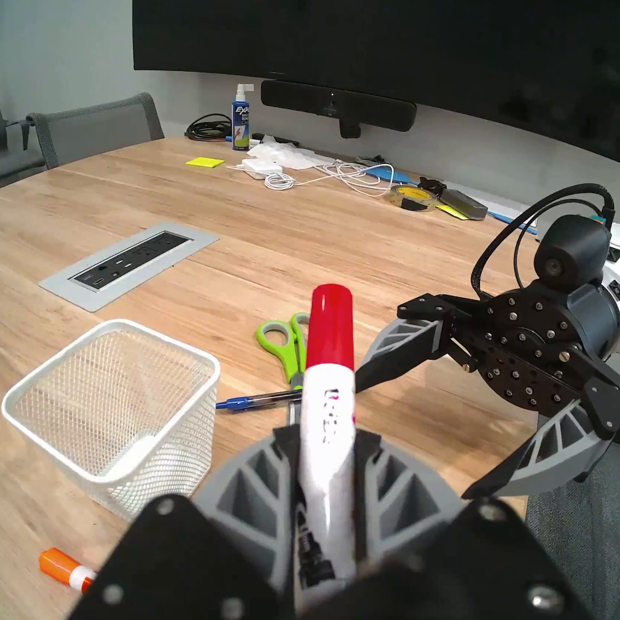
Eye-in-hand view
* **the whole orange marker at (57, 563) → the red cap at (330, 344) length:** 0.232m
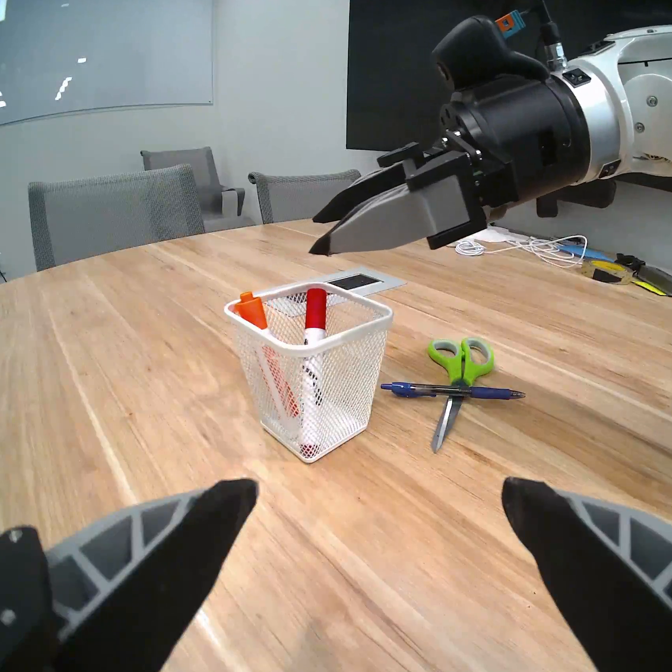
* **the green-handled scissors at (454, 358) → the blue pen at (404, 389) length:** 0.091m
